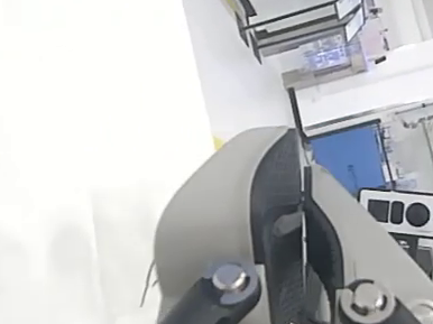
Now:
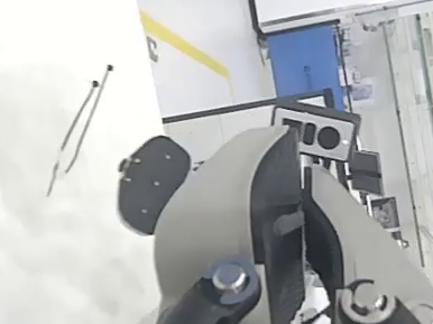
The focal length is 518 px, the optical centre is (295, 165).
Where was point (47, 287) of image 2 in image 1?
out of view
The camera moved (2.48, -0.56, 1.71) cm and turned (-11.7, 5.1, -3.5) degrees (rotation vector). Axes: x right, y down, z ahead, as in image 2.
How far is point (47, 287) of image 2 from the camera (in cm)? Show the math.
In image 1: out of view, so can't triangulate
Depth by eye: about 37.4 cm
